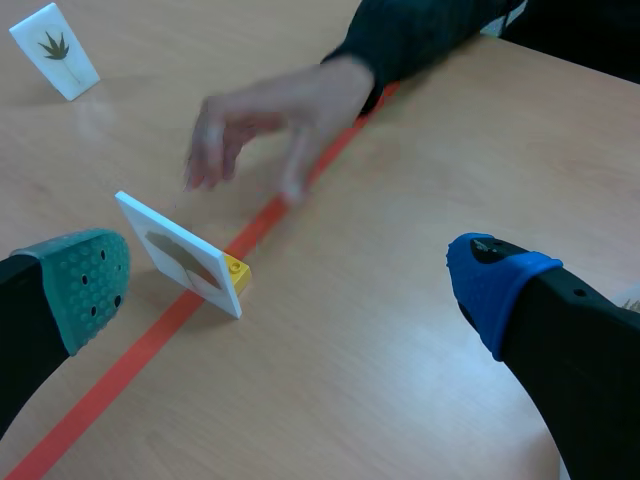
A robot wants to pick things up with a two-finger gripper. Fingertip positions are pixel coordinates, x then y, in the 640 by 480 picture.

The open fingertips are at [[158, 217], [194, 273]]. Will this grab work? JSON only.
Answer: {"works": false, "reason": "finger_hits_object"}

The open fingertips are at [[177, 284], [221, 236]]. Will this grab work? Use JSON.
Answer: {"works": true}

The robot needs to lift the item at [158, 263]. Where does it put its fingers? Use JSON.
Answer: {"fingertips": [[148, 273], [209, 222]]}

